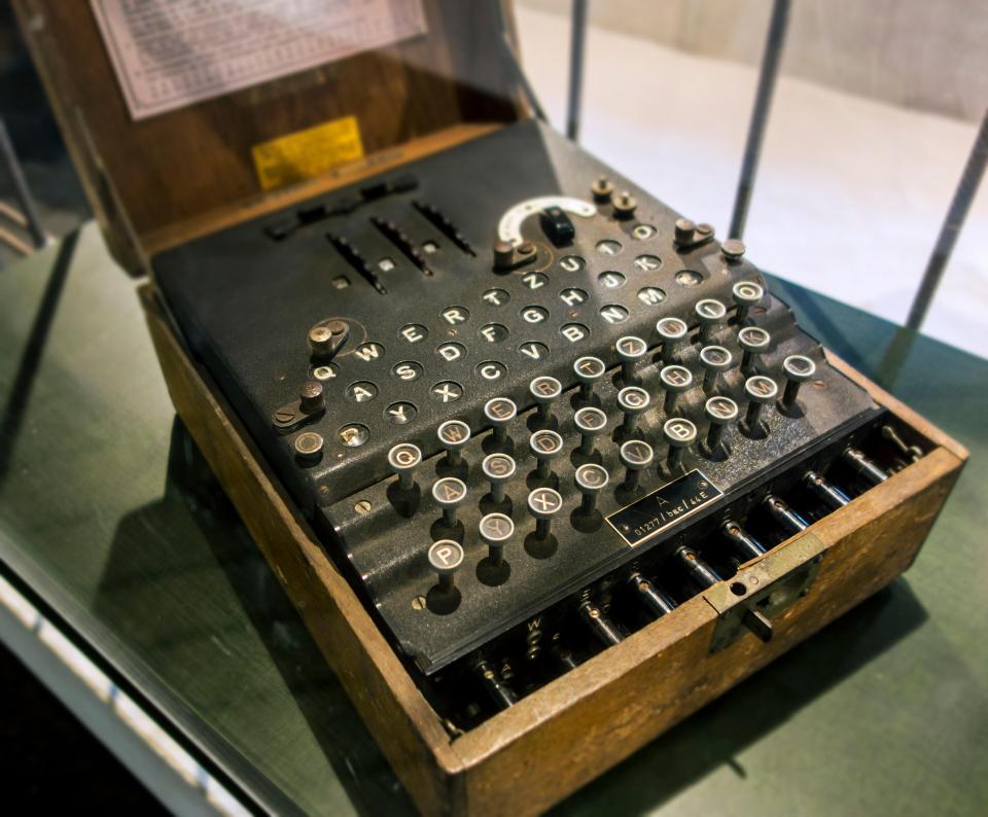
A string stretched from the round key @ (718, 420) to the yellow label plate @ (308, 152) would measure 32.7 centimeters.
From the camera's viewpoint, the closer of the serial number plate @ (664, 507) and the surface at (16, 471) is the serial number plate @ (664, 507).
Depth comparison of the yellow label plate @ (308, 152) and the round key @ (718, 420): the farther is the yellow label plate.
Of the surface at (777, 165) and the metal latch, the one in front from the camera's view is the metal latch.
